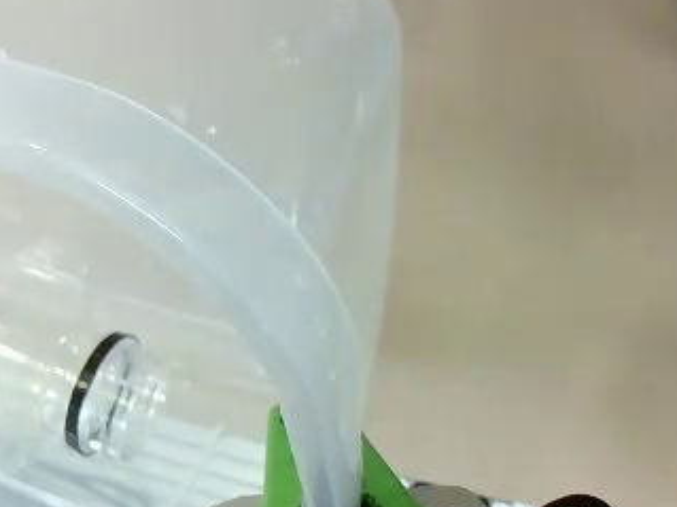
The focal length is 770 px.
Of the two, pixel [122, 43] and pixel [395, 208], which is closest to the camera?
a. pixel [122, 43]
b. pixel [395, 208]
a.

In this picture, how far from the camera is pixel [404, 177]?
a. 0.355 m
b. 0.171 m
a.

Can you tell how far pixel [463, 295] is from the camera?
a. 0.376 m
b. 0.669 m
a.

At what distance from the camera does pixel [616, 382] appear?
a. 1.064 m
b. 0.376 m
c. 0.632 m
b.

